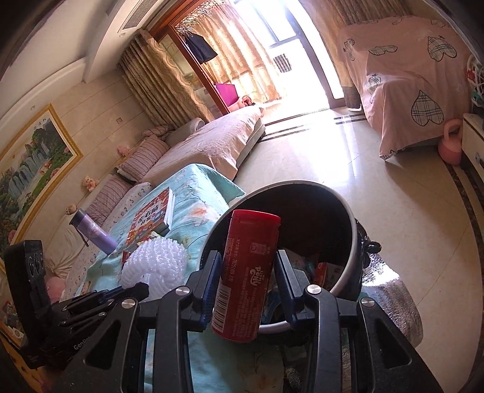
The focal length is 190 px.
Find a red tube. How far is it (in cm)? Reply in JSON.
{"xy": [245, 275], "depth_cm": 10.1}
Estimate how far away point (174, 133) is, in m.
2.353
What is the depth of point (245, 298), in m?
0.100
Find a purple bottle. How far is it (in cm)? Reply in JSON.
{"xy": [94, 233], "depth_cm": 46.3}
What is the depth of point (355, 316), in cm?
6.0
